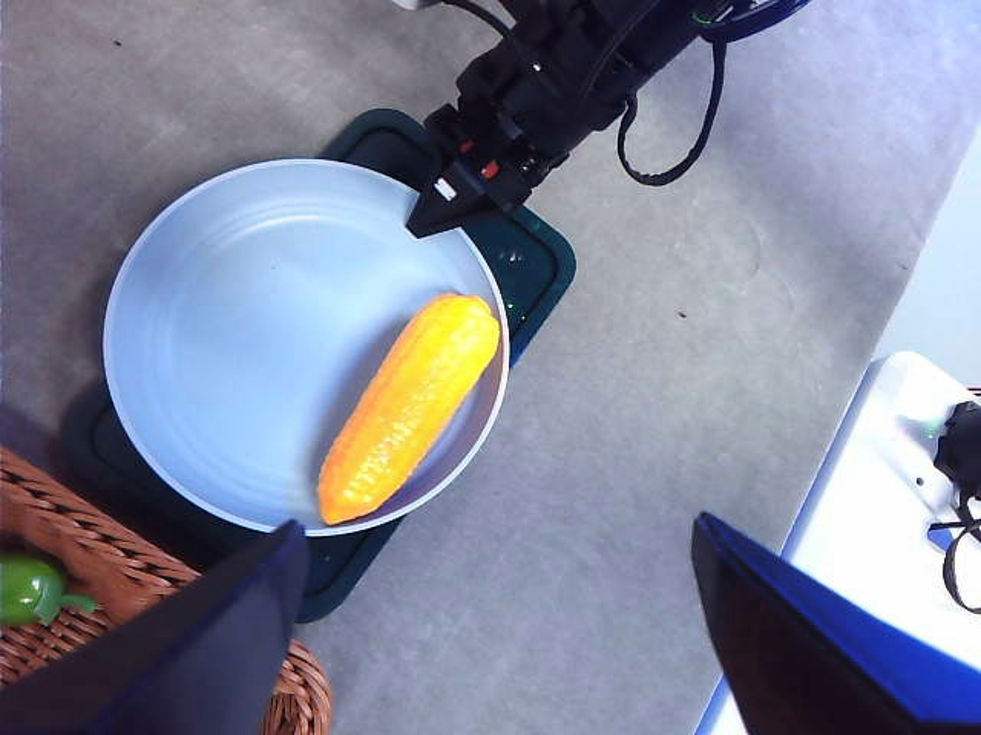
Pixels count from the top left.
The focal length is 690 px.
Between the corn at <411, 408> and the tray at <529, 262>, which sits closer to the tool tip? the corn
Okay so which is closer to the fingers, the plate at <247, 336> or the white box at <905, 507>? the plate
